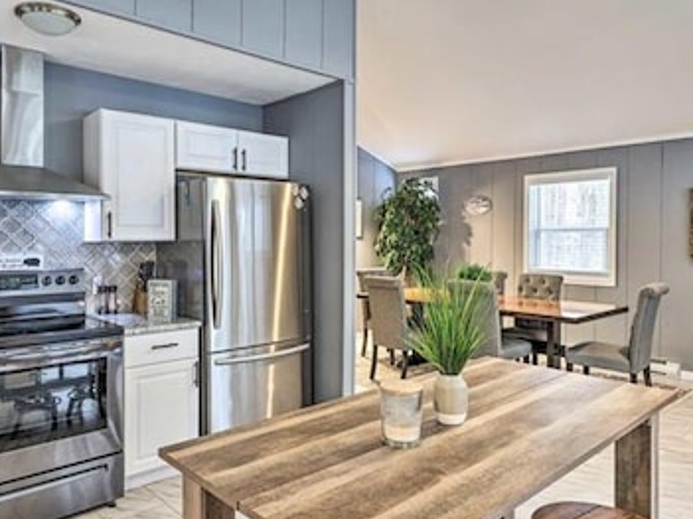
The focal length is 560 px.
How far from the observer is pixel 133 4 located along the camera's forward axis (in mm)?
2504

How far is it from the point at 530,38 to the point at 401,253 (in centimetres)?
335

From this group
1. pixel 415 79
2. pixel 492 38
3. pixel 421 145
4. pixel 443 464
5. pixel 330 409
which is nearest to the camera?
pixel 443 464

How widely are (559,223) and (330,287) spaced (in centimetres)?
401

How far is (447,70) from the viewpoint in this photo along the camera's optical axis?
17.6 ft

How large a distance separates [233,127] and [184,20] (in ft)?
4.27

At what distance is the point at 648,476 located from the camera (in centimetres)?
197

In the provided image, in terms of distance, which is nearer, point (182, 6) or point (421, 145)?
point (182, 6)

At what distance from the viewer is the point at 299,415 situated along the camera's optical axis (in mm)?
1700

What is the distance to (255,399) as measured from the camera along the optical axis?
3.48 m

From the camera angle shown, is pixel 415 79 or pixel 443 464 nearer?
pixel 443 464

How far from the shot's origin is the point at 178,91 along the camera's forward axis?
3.67 meters

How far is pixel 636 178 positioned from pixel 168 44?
5.11 m

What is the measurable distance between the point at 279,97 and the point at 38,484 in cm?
276

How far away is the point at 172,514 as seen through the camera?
2.86 metres

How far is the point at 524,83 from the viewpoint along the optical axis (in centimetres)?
530

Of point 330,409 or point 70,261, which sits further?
point 70,261

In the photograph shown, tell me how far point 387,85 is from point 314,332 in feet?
10.8

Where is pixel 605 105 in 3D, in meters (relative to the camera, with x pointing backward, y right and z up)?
(-5.42, 2.43, 1.47)

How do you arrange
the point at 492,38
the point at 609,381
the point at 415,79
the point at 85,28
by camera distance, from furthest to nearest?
the point at 415,79 > the point at 492,38 > the point at 85,28 > the point at 609,381

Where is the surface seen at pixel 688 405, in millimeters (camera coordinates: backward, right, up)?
(-4978, 2863, -1228)

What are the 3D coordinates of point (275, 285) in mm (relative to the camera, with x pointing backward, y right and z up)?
(-3531, -467, -162)

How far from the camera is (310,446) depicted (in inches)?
57.1
